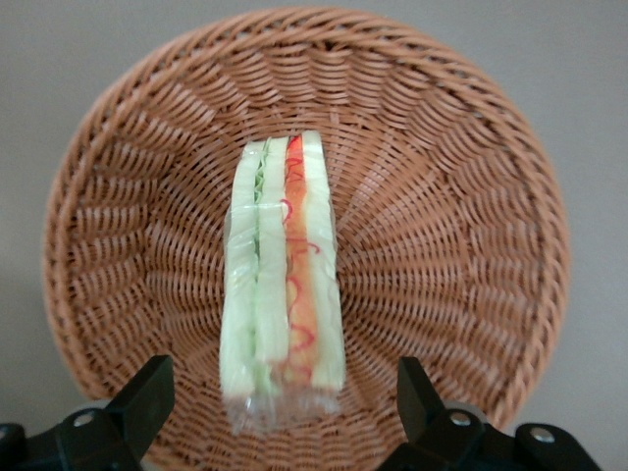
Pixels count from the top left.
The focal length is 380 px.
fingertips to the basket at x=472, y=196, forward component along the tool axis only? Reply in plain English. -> Counting only the direction the gripper points, the basket at x=472, y=196 is ahead of the jaw tips by 8.1 centimeters.
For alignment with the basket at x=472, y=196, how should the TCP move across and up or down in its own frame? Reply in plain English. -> In the gripper's frame, pointing the fingers straight at the basket at x=472, y=196 calls for a shift of 10.8 centimeters to the right and 6.7 centimeters up.
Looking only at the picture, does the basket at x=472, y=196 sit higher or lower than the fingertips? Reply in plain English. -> In the picture, the basket at x=472, y=196 appears higher than the fingertips.
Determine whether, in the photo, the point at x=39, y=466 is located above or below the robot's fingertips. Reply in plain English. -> In the photo, the point at x=39, y=466 is below the robot's fingertips.
